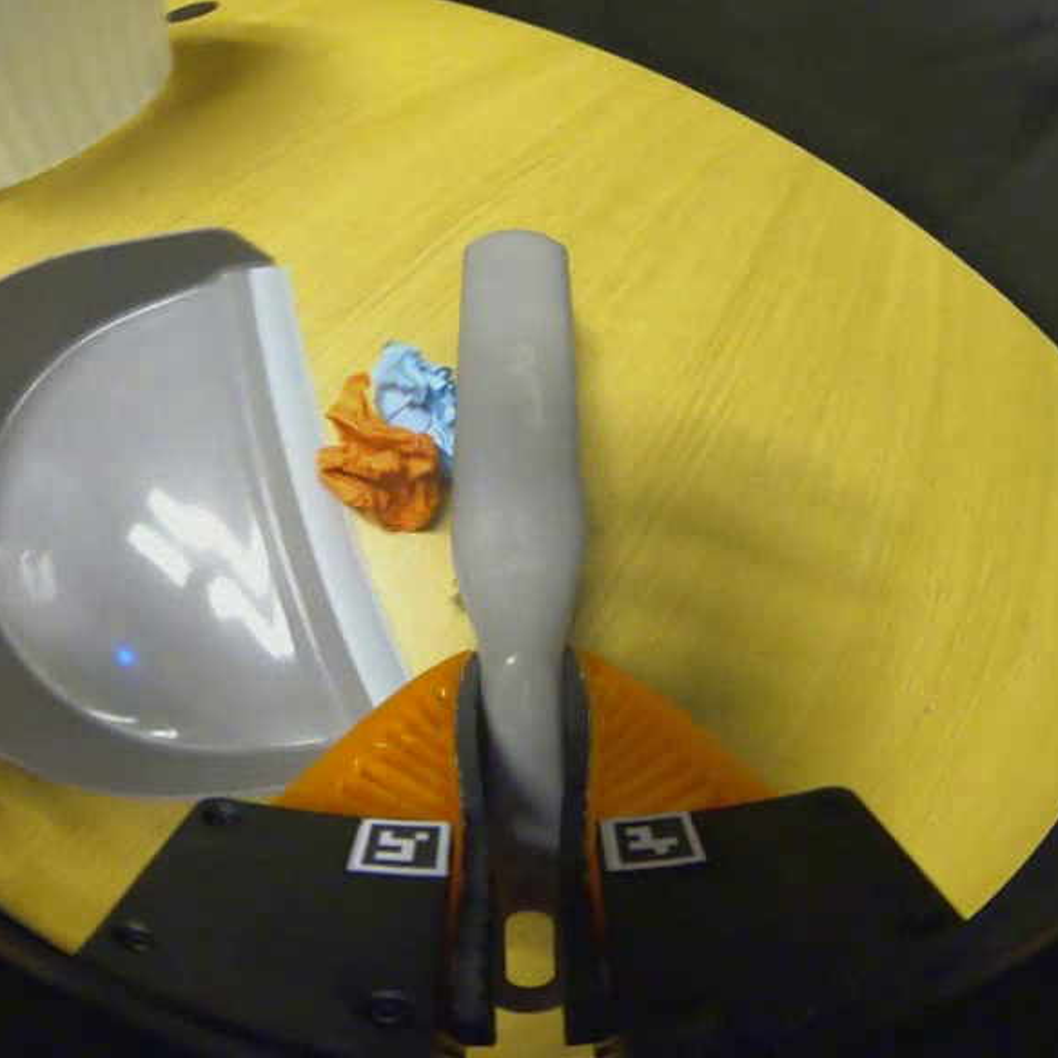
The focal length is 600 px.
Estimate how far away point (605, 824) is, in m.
0.067
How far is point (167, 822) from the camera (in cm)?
14.9
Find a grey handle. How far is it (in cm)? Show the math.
Position in the image: (521, 519)
Edges: (452, 540), (585, 540)
Apparent size = 585 - 452 = 133 px
Physical size: about 2.8 cm
Depth = focal length * physical size / apparent size = 600 * 2.8 / 133 = 12.6 cm
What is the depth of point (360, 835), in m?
0.064
